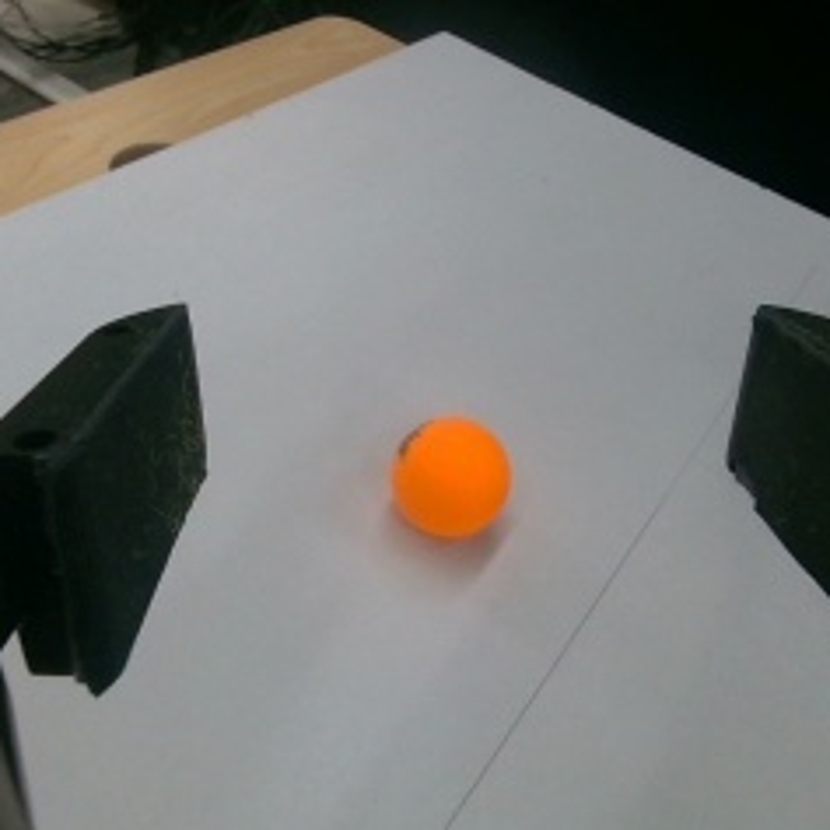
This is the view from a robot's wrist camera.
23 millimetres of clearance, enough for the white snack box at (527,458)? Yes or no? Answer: I can't answer that: there isn't a white snack box in the photo.
